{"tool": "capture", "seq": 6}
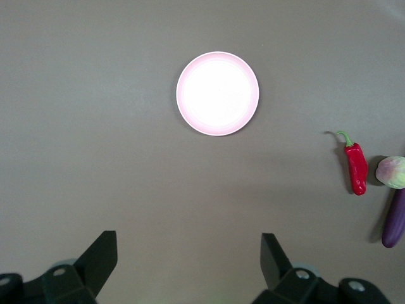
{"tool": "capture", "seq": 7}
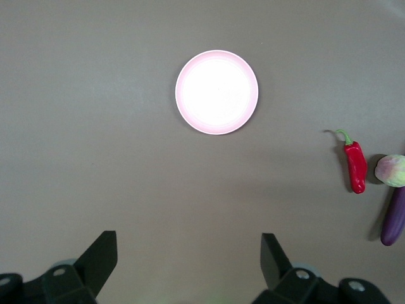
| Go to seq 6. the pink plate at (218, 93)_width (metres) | 0.200 |
